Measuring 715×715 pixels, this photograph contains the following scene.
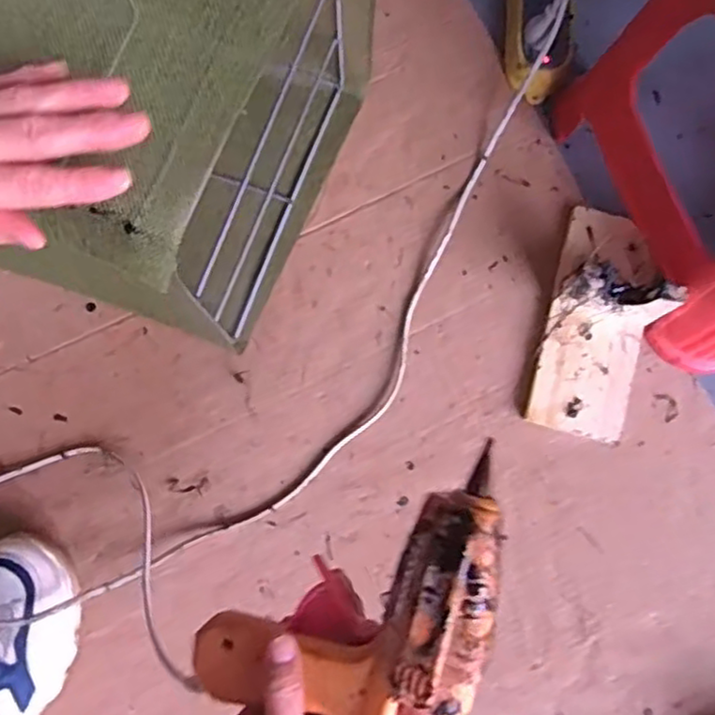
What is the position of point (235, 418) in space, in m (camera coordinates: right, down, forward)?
(-0.103, 0.052, 0.580)

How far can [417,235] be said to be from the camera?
2.024ft

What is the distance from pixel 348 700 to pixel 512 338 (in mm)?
346

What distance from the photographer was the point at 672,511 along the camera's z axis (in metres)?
0.571

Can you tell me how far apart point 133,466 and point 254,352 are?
0.137 meters

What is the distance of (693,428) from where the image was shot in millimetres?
585

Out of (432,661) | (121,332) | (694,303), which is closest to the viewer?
(432,661)

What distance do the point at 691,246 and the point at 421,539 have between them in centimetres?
34.3

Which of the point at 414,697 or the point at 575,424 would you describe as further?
the point at 575,424

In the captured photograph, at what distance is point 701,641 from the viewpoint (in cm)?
54.4

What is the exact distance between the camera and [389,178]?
0.629 meters

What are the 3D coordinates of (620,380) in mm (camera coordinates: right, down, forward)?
(223, 20, 582)

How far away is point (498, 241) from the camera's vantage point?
617 millimetres

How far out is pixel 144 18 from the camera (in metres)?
0.358

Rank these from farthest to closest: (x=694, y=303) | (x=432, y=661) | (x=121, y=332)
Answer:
(x=121, y=332), (x=694, y=303), (x=432, y=661)

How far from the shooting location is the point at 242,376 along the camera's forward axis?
0.583 metres

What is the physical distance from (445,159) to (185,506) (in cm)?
38.3

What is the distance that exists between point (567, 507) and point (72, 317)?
1.475ft

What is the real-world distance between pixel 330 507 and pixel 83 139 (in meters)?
0.355

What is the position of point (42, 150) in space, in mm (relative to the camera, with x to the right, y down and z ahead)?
(-143, -94, 311)

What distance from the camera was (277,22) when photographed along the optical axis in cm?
35.5

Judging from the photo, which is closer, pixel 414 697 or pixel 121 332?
pixel 414 697

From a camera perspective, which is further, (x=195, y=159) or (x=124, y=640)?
(x=124, y=640)
